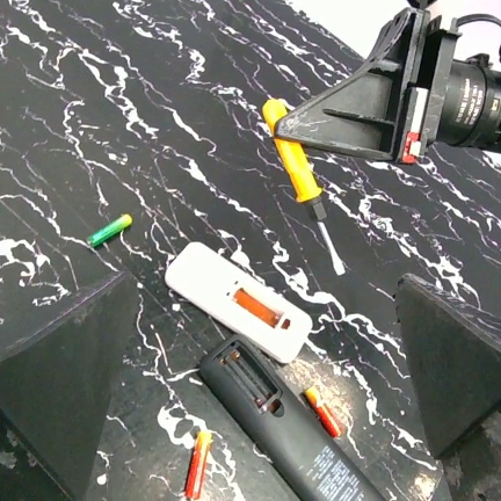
Q1. left or right for the green battery
[A] right
[B] left
A1. B

Q2. If the hand keeps moving straight where it points, how far until the fingertips are level with the green battery?
[A] 0.179 m
[B] 0.114 m
A2. A

